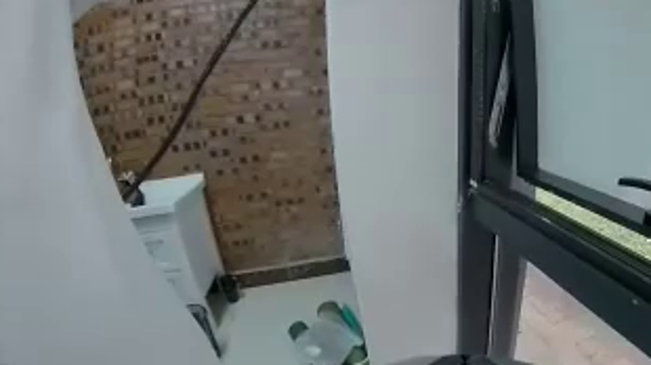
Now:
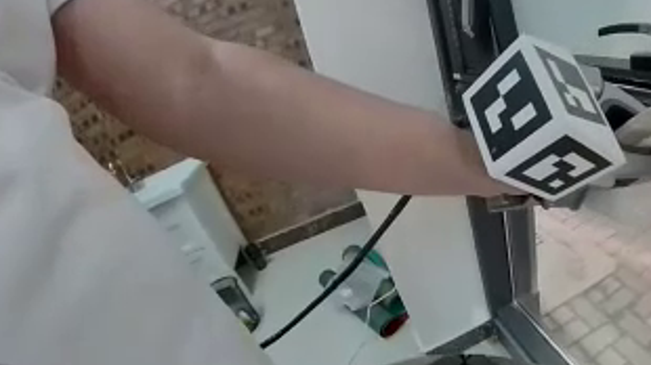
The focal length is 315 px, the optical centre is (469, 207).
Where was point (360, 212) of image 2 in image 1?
[343, 267]
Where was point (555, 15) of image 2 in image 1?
[578, 155]
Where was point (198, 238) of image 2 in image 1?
[178, 258]
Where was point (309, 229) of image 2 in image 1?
[289, 273]
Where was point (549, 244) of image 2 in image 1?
[528, 336]
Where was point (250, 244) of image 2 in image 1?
[227, 275]
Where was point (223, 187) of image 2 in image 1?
[214, 213]
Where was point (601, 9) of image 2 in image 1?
[624, 161]
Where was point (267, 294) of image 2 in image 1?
[233, 331]
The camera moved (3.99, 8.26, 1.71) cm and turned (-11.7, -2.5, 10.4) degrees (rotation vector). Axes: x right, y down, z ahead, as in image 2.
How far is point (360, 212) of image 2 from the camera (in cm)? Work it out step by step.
In image 1: (343, 267)
Lens distortion: small
Without the rotation = (343, 267) rotated by (11.7, 2.5, -10.4) degrees = (368, 221)
Disparity in y = 221 - 212 = 9 px, too small to triangulate
Depth by eye ≈ 197.8 cm
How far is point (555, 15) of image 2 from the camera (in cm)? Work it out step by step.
In image 1: (578, 155)
Lens distortion: too large to triangulate
Depth by eye ≈ 49.1 cm
